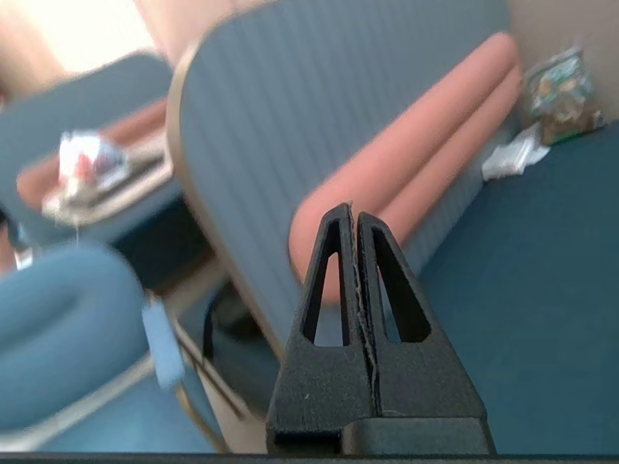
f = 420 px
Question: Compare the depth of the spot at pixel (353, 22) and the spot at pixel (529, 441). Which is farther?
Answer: The spot at pixel (353, 22)

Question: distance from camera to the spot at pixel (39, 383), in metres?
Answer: 0.939 meters

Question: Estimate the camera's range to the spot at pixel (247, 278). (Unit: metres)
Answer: 0.590 meters

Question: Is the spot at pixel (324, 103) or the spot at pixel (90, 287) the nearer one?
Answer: The spot at pixel (324, 103)

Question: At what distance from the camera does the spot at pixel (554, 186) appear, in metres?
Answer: 1.076 meters

